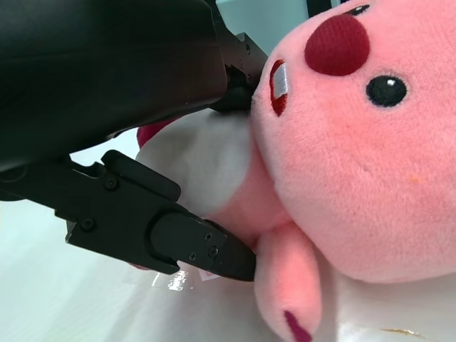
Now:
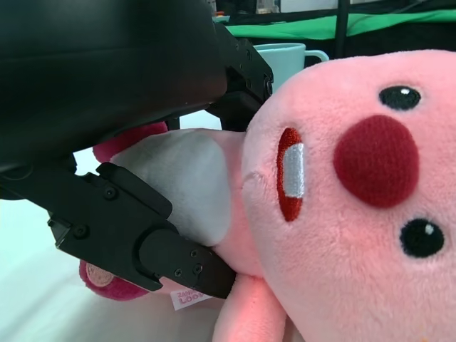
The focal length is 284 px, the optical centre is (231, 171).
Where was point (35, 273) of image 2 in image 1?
[98, 276]
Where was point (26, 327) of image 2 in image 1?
[102, 324]
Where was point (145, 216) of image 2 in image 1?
moved
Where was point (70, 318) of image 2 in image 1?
[132, 311]
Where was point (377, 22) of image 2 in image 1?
out of view
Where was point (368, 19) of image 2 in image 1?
out of view
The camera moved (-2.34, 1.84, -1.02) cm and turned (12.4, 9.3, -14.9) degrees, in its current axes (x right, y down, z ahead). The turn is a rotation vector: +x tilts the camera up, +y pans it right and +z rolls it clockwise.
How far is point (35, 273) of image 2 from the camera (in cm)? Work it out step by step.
Match in image 1: (98, 276)
Lens distortion: small
Corrected for the turn = (98, 276) rotated by (-12.4, -9.3, 14.9) degrees = (-19, 314)
Parallax in x = -19 - 35 = -54 px
Pixels from centre = -19 - 231 = -250 px
Depth = (focal length * move right - pixels from centre * move ahead) / parallax = (284 * (-2.34) - (-250) * (-1.02)) / (-54) = (-664.56 - 255) / (-54) = -919.56 / (-54) = 17.0 cm
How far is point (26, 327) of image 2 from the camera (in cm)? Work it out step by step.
Match in image 1: (102, 324)
Lens distortion: small
Corrected for the turn = (102, 324) rotated by (-12.4, -9.3, 14.9) degrees = (-41, 381)
Parallax in x = -41 - 26 = -67 px
Pixels from centre = -41 - 231 = -272 px
Depth = (focal length * move right - pixels from centre * move ahead) / parallax = (284 * (-2.34) - (-272) * (-1.02)) / (-67) = (-664.56 - 277.44) / (-67) = -942 / (-67) = 14.1 cm
